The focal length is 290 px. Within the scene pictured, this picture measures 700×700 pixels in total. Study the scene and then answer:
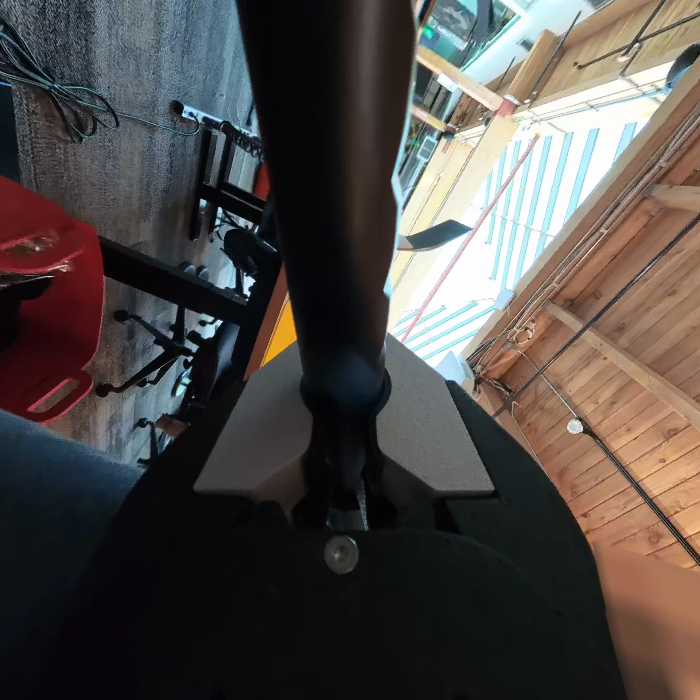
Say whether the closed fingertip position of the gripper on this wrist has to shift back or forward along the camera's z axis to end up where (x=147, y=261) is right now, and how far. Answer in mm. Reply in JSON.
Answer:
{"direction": "forward", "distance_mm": 594}

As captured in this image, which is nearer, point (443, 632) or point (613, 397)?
point (443, 632)

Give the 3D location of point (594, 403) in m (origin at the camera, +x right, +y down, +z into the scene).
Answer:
(2.221, 0.482, 2.668)

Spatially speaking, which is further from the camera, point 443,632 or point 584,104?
point 584,104

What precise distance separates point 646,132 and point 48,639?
4267mm

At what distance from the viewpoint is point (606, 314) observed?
2900 millimetres

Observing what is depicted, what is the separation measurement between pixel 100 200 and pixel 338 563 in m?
1.367

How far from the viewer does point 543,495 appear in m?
0.062

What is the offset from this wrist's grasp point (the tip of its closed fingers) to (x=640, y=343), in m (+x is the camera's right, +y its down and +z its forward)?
(2.493, -0.043, 2.365)

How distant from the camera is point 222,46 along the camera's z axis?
50.67 inches

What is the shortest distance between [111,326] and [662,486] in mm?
3471

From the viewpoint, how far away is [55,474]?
237mm

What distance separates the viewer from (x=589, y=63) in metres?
4.789

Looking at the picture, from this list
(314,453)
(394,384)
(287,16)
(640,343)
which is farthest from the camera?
(640,343)

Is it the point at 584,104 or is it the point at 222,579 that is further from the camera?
the point at 584,104

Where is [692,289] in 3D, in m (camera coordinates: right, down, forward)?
(2.701, -0.479, 2.318)

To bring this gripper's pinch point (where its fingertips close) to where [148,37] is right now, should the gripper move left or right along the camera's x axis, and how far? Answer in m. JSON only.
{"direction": "left", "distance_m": 0.625}

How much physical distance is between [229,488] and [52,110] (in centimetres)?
117.0

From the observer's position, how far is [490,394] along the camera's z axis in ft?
12.008

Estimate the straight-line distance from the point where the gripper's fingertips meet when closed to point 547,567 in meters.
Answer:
0.119

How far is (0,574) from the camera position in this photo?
175 mm

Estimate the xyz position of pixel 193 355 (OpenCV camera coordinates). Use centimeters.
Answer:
(-89.1, 3.0, 167.2)

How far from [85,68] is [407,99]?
122.9 centimetres

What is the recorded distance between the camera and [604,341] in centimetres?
250.4

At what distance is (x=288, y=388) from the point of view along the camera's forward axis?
0.302 feet

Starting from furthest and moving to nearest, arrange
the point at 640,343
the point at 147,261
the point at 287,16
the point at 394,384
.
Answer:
the point at 640,343, the point at 147,261, the point at 394,384, the point at 287,16

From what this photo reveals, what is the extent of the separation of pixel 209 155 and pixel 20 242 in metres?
1.243
